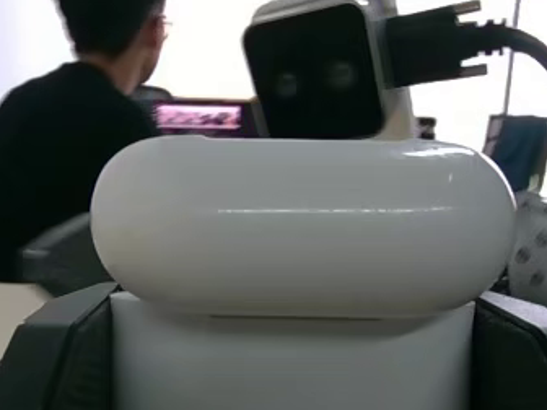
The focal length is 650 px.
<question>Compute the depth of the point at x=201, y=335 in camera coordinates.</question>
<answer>8.5 centimetres</answer>
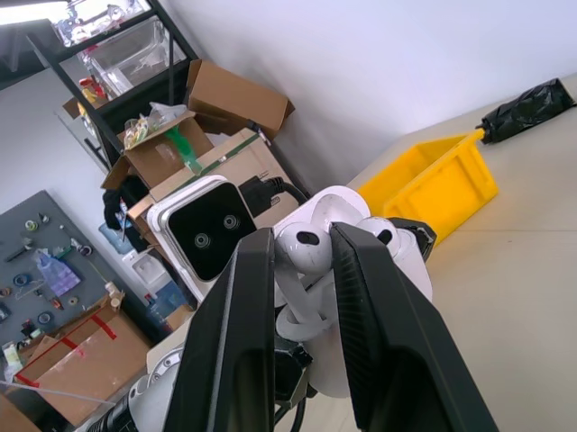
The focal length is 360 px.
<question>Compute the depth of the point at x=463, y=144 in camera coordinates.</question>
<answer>38.9 centimetres</answer>
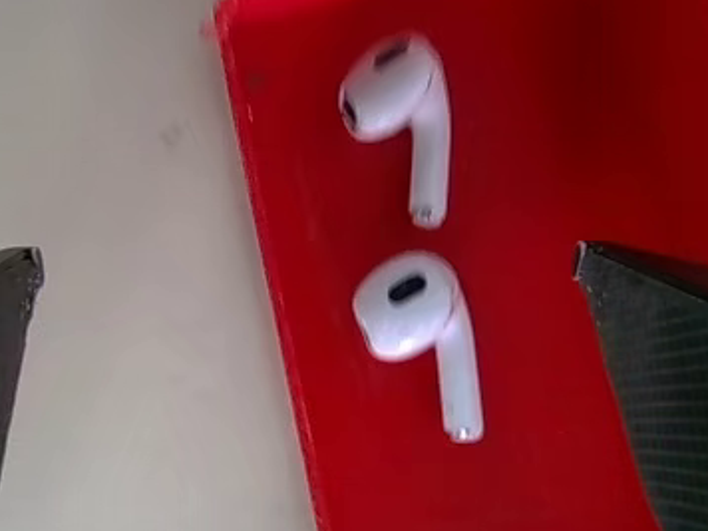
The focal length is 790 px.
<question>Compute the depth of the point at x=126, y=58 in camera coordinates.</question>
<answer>14.7 centimetres</answer>
